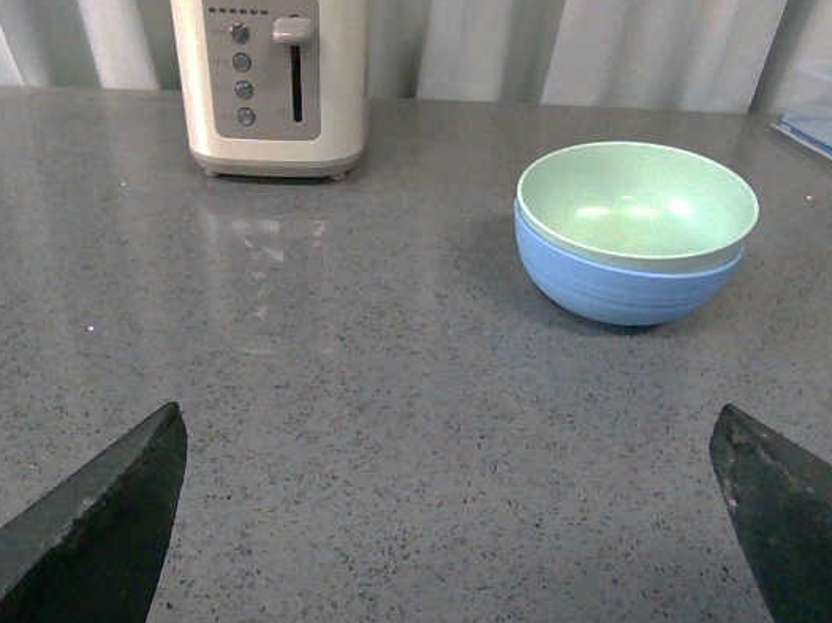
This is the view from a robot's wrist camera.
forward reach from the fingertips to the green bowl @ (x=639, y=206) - 0.331 m
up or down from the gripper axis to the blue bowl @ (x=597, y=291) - down
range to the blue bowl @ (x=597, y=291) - 0.352 m
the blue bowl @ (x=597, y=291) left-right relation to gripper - right
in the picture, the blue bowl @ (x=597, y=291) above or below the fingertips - above
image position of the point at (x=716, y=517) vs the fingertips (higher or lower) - lower
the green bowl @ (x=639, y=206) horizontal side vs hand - right
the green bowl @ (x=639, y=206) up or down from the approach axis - down
